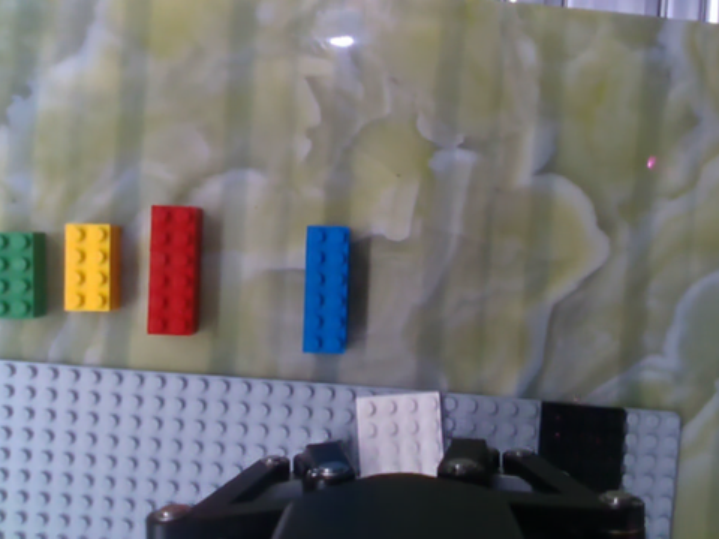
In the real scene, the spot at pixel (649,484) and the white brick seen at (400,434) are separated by 103 mm, point to point.
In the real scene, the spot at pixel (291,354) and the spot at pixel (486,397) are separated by 77 mm, point to point.
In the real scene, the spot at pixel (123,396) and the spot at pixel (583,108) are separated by 208 mm, point to point.
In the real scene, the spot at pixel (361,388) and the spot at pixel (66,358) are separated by 112 mm, point to point.
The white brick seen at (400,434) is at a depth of 243 mm.
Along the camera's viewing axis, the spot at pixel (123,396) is 264 mm out.
